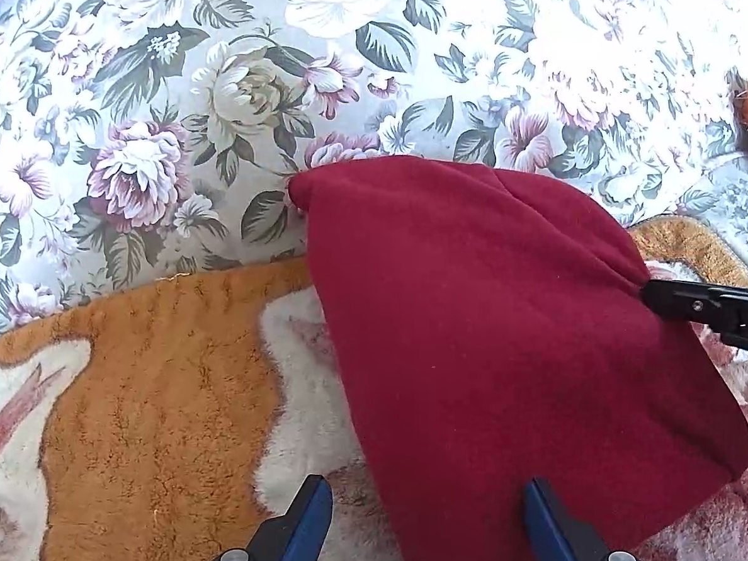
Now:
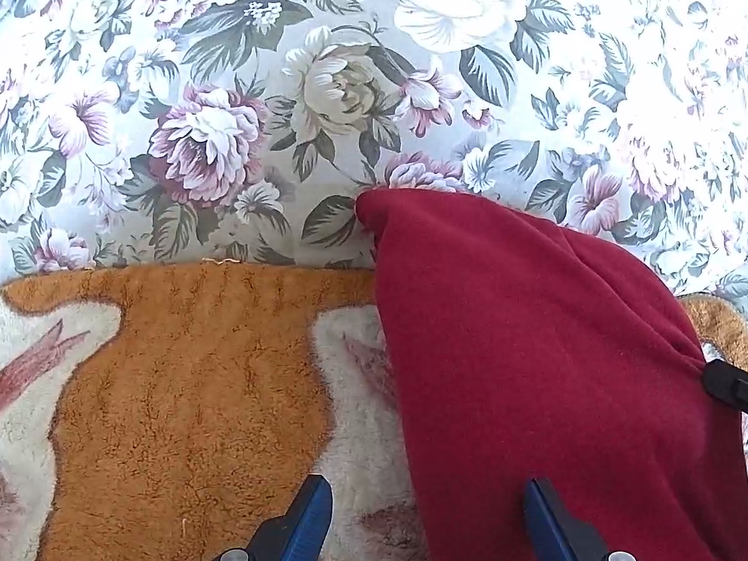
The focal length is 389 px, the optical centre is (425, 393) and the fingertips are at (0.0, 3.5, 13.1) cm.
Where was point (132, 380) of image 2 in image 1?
[104, 399]
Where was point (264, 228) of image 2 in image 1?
[205, 237]
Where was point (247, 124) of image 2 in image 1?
[169, 148]
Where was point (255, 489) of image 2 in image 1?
[216, 471]
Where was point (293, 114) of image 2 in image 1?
[208, 128]
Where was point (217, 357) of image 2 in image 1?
[175, 362]
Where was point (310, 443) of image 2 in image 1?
[262, 420]
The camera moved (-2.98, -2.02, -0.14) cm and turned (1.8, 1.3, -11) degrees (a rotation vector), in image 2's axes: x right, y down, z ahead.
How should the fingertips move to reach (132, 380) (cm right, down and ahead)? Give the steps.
Match in image 1: (104, 399)
Lens distortion: too large to triangulate
Estimated depth ≈ 16.4 cm
Right of the camera ≈ -15.7 cm
Down from the camera ≈ -0.7 cm
Offset = (right, down, depth) − fingertips = (-15.7, -0.7, 16.4) − (0.0, 3.5, 13.1) = (-15.7, -4.2, 3.3) cm
Would closing now pinch that exact spot? no
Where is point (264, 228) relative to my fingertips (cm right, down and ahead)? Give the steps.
Match in image 1: (205, 237)
Lens distortion: too large to triangulate
Estimated depth ≈ 23.2 cm
Right of the camera ≈ -11.0 cm
Down from the camera ≈ -11.3 cm
Offset = (right, down, depth) − fingertips = (-11.0, -11.3, 23.2) − (0.0, 3.5, 13.1) = (-11.0, -14.8, 10.1) cm
Would closing now pinch that exact spot? no
